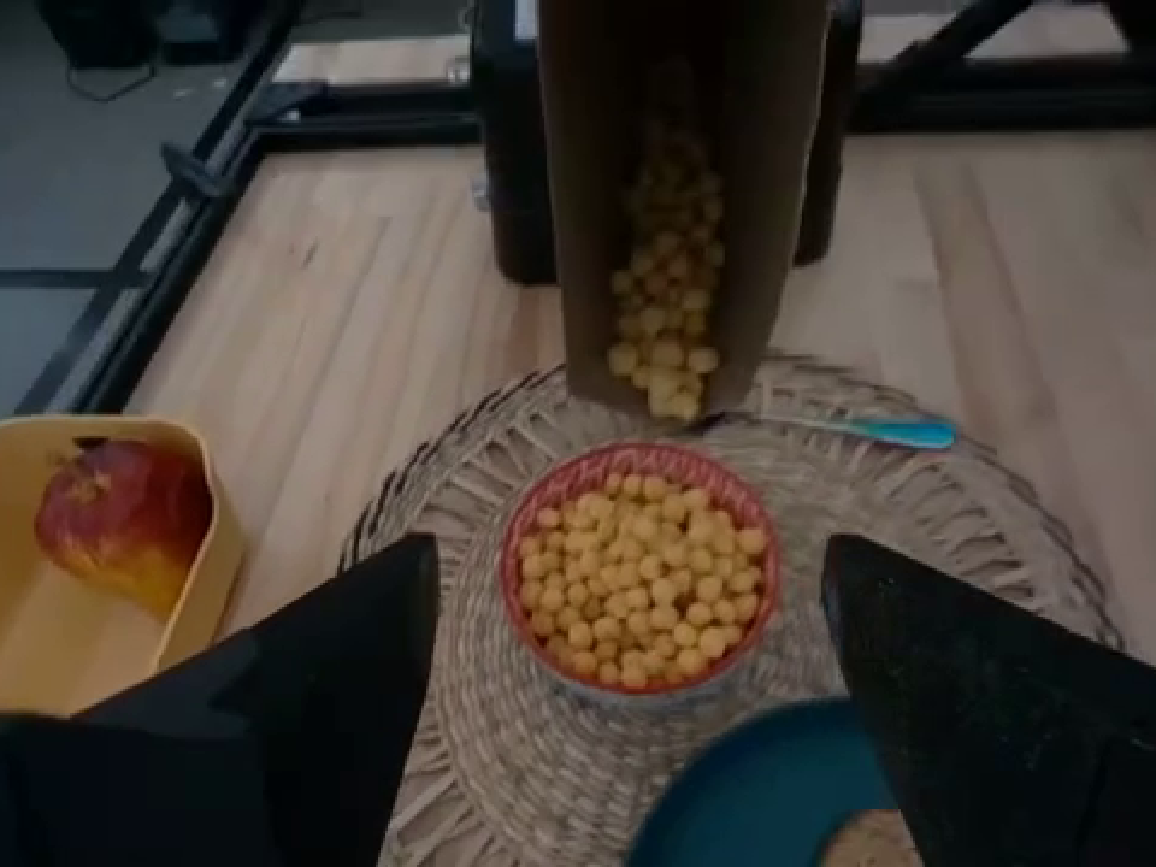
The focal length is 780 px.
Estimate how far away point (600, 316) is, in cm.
24.4
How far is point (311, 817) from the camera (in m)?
0.066
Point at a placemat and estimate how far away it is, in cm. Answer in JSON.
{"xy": [540, 769], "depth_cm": 34.4}
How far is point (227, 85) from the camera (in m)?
2.537
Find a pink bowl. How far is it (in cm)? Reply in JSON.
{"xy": [649, 458], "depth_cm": 36.9}
